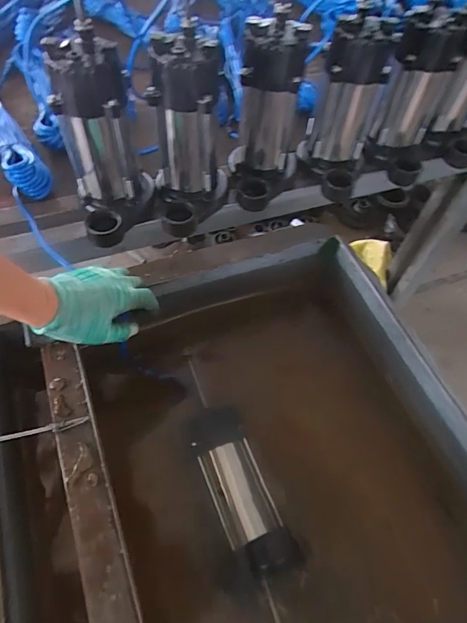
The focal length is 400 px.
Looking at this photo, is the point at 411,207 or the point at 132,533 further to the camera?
the point at 411,207

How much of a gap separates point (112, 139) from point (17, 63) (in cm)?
51.2

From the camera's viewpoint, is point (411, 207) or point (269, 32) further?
point (411, 207)

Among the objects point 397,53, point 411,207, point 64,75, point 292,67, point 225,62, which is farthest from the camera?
point 411,207

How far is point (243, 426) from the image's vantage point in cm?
59.7

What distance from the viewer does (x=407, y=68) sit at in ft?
2.06

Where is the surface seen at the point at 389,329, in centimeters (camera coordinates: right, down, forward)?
(23.1, 2.6, 59.2)

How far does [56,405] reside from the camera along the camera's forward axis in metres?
0.48

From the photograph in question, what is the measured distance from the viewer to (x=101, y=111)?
0.50 m

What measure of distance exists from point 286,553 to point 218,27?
105.3 centimetres

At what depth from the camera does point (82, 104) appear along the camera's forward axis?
19.45 inches

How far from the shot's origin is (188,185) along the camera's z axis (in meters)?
0.70

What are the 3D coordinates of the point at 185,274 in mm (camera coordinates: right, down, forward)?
(-72, -56, 598)

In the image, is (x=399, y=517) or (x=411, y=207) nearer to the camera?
(x=399, y=517)

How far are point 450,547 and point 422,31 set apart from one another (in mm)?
740

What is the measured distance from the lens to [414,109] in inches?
26.62

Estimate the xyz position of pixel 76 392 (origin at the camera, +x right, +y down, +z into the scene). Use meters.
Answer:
(-0.192, 0.099, 0.488)

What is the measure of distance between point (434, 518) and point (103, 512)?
0.45m

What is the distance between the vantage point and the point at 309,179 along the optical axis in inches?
28.03

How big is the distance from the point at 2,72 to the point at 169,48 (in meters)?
0.53

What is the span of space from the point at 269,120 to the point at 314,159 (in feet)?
0.39

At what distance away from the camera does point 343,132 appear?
662 millimetres

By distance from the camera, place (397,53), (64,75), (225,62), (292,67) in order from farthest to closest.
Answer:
(225,62)
(397,53)
(292,67)
(64,75)
